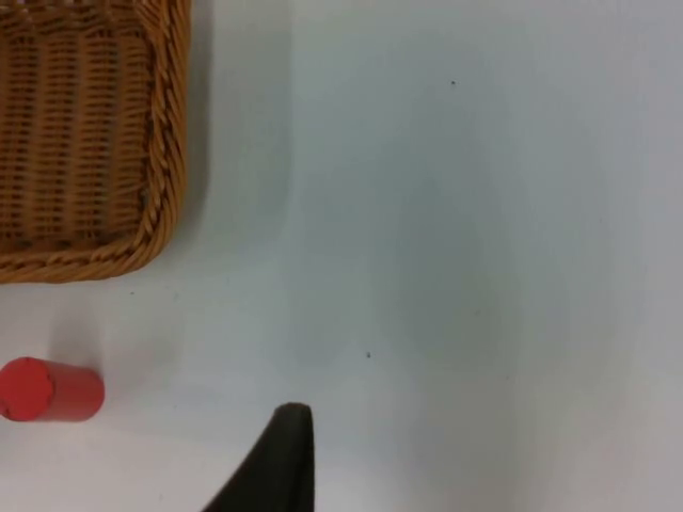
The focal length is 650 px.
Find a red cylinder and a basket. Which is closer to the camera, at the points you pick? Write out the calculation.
Red cylinder: at (41, 389), depth ~ 29.8 cm
Basket: at (93, 69), depth ~ 39.5 cm
Compare the depths: 29.8 < 39.5
Answer: red cylinder
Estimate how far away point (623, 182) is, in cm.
37.4
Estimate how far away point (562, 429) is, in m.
0.341
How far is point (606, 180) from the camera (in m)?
0.374
